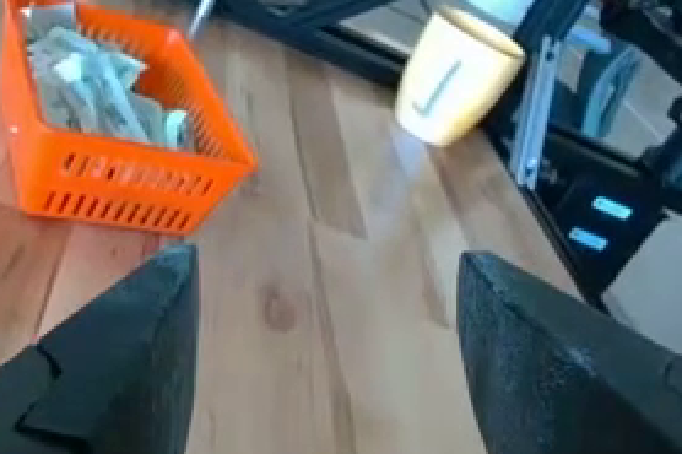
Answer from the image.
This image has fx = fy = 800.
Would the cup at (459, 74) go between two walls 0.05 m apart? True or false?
False.
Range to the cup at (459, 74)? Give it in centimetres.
67.0
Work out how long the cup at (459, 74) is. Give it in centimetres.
12.6
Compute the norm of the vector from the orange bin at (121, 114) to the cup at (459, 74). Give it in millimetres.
362
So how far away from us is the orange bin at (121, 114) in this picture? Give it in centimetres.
39.8
